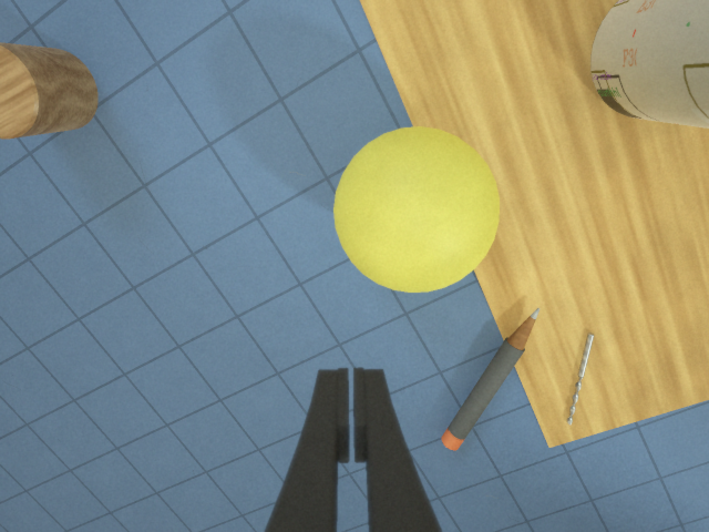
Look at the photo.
[INFO] range to the pen at (489,385) (millimeters): 247
[INFO] the spot at (491,278) depth from viewpoint (millimeters): 237
[INFO] distance from camera to the ball at (417,210) (millimeters): 160
[INFO] the cylinder at (43,91) z-depth (millimeters): 184
[INFO] line length the pen at (489,385) to the ball at (417,210) (millimeters): 129
[INFO] the spot at (194,392) distance to camera (millimeters): 277
[INFO] camera-to-spot at (134,26) distance (millimeters): 207
